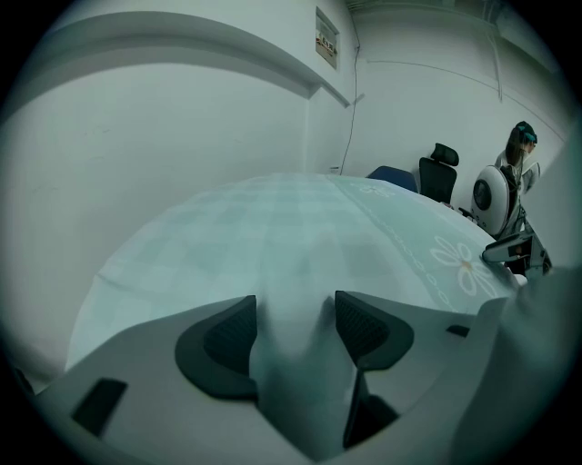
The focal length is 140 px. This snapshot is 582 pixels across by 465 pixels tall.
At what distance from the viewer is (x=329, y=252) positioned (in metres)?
0.159

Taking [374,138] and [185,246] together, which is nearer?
[185,246]

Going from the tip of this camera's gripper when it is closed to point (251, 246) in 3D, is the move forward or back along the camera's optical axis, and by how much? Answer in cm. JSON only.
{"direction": "forward", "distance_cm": 2.5}

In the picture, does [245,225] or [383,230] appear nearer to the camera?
[245,225]

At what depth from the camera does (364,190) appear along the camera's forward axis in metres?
0.399

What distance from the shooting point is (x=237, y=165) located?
2.300 ft

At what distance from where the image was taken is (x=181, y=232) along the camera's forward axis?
0.147 meters

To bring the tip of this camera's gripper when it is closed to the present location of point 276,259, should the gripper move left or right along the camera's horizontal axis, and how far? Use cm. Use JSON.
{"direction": "left", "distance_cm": 2.1}

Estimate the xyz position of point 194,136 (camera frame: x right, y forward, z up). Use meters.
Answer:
(-0.431, 0.463, 0.419)

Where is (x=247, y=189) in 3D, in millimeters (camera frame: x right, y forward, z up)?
(-123, 372, 118)

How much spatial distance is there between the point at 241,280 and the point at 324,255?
0.093 meters

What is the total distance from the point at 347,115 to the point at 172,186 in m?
1.722

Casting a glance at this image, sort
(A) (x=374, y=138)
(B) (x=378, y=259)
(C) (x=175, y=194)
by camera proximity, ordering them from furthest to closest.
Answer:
(A) (x=374, y=138), (C) (x=175, y=194), (B) (x=378, y=259)

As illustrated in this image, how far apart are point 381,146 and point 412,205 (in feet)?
4.500

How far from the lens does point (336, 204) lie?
28.1cm

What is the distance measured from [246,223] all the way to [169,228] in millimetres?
113

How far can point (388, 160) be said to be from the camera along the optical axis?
3.990 ft

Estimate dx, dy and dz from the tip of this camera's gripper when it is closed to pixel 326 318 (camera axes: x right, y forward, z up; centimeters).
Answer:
(1.9, -1.8, -1.3)

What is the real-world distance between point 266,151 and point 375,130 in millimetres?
1253

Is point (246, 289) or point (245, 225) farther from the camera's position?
point (245, 225)

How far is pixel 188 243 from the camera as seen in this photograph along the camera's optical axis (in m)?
0.135

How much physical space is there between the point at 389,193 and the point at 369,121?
1.402 m

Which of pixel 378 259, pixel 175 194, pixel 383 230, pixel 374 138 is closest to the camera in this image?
pixel 378 259

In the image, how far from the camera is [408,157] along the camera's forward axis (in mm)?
1090

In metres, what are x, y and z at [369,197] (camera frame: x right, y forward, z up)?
(0.214, 0.340, 0.090)

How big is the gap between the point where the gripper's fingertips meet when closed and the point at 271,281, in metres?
0.027

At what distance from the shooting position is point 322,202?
29.4 centimetres
